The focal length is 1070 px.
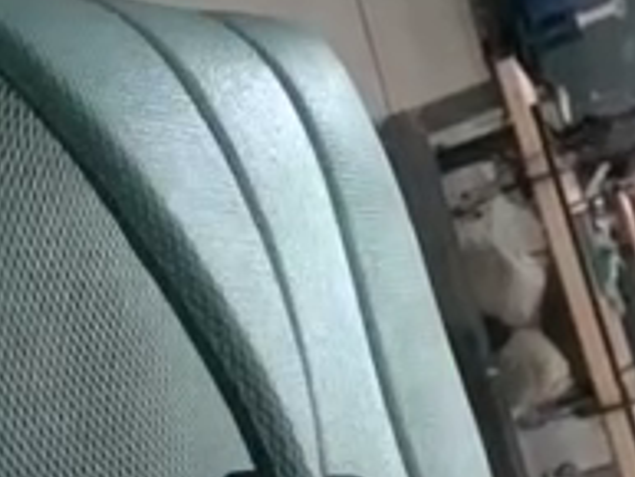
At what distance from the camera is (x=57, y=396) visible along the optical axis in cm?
12.6

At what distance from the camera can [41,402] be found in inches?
4.91

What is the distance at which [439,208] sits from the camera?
284.5cm

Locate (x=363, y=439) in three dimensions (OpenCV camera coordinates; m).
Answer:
(0.005, 0.022, 0.116)

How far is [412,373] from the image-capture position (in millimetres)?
131

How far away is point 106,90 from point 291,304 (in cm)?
2.8

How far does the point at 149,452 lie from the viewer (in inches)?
5.25

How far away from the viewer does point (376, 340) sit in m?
0.127

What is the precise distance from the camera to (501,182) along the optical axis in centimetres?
310.6

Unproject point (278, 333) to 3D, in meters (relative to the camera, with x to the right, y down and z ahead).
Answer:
(-0.004, 0.009, 0.105)

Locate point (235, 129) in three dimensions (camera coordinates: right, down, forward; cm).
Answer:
(-0.9, -1.1, 11.7)

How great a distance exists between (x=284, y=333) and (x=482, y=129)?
307.3 cm

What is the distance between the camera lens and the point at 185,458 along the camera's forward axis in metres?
0.137

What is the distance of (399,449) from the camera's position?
0.121 meters
